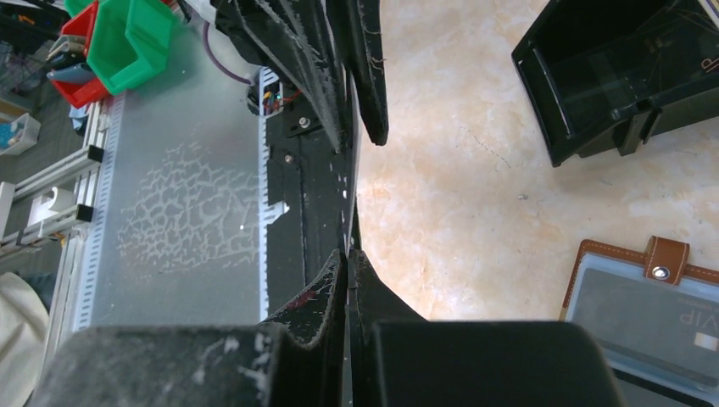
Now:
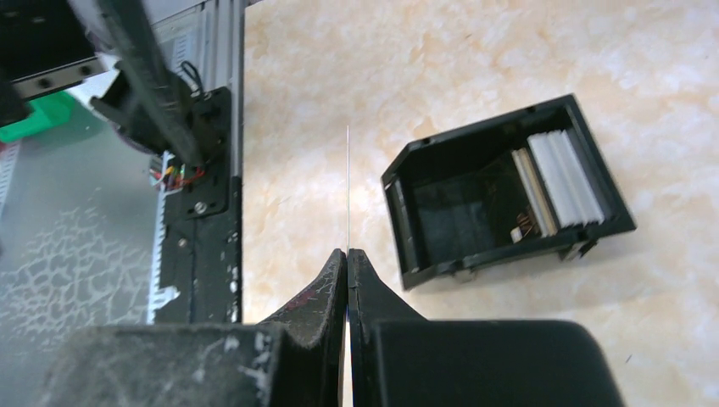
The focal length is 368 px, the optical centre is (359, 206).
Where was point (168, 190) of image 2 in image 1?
[268, 113]
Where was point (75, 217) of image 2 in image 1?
[181, 153]
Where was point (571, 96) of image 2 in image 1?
out of view
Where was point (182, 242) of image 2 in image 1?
[288, 158]
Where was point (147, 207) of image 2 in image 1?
[249, 132]
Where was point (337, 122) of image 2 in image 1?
[445, 18]
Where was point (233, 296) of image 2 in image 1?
[347, 203]
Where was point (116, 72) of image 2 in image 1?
out of view
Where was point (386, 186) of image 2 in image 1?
[518, 63]
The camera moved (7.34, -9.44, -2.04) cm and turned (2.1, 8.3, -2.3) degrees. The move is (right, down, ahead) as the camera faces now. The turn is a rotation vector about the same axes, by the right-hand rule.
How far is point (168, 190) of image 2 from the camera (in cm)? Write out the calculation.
Match in image 1: (268, 113)
Lens distortion: small
Without the rotation = (268, 113) rotated by (-2.1, -8.3, 2.3) degrees = (214, 118)
Parallax in y = 118 − 190 = -72 px
Pixels from centre = 118 − 206 = -88 px
Depth = (focal length × move down − pixels from centre × move ahead) ÷ parallax = (368 × (-9.44) − (-88) × (-2.04)) ÷ (-72) = (-3473.92 − 179.52) ÷ (-72) = -3653.44 ÷ (-72) = 50.7 cm
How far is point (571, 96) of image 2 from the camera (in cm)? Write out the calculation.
Match in image 1: out of view, so can't triangulate
Depth ≈ 29.5 cm
